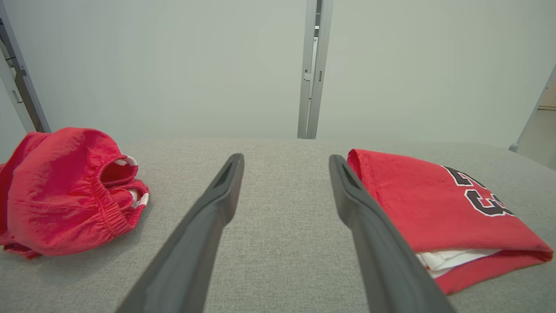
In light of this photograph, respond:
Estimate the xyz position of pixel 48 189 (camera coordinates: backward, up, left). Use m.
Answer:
(-0.210, -0.043, 0.239)

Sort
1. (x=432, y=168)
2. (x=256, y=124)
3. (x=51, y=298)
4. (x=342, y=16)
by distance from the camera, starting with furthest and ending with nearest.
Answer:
(x=256, y=124) > (x=342, y=16) > (x=432, y=168) > (x=51, y=298)

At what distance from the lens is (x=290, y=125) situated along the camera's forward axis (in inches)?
33.41

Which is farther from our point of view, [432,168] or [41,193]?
[432,168]

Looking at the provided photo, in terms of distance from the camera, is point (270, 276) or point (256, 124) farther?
point (256, 124)

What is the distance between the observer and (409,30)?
2.324ft

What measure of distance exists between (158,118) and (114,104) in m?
0.169

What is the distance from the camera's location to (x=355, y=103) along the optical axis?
0.815 m

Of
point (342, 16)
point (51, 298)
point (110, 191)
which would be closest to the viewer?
point (51, 298)

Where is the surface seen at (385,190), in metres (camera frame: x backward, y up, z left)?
(-0.292, -0.057, -0.150)

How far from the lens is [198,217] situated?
0.070m

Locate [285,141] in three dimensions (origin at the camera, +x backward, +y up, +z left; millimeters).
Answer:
(-506, 17, -19)

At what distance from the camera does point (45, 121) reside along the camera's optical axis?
0.806 m

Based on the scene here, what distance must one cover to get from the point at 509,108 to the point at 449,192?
95.3 cm

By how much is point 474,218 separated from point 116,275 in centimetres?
42.5

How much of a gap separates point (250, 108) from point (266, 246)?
0.630m

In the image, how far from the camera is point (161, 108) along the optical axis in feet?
2.630

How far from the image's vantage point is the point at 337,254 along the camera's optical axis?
244 mm

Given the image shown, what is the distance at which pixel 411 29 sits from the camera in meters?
0.707

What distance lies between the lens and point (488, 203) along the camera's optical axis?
27.9cm

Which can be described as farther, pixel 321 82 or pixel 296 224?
pixel 321 82

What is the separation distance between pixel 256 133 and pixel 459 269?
0.724 meters

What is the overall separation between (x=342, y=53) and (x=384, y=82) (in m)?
0.198
